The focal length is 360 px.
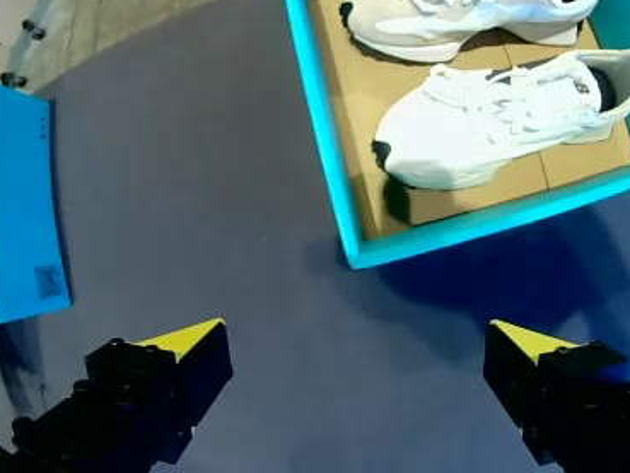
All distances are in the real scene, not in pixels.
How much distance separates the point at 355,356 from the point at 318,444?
0.130m

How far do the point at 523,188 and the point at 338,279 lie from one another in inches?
7.49

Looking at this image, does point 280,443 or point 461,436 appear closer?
point 461,436

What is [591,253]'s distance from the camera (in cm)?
29.0

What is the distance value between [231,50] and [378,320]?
31.2 cm

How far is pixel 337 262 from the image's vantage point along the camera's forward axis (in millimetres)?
338

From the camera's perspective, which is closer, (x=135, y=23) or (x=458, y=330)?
(x=458, y=330)

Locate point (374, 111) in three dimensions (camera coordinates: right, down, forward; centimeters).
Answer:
(5.1, -10.8, 29.6)

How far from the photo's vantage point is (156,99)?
0.351m

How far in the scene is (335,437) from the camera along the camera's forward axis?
0.363 meters

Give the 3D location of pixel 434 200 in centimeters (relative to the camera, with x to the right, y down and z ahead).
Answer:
(10.1, -3.0, 29.2)

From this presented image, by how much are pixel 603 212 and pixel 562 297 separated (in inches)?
3.97

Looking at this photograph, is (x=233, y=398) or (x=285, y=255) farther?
(x=233, y=398)

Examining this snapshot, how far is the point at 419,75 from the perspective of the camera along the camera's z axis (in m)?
0.287

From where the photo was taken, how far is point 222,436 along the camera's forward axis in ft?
1.239

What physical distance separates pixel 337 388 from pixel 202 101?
1.080ft

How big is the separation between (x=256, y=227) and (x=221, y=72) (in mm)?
166

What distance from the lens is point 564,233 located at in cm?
29.2

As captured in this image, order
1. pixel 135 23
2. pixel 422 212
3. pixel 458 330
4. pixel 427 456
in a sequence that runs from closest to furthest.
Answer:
pixel 422 212 → pixel 458 330 → pixel 427 456 → pixel 135 23

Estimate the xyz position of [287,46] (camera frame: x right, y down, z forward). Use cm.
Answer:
(-3.1, -18.7, 32.3)

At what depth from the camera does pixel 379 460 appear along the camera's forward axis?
360mm

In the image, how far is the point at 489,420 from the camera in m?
0.338

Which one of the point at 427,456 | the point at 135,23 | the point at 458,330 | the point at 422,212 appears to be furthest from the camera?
the point at 135,23
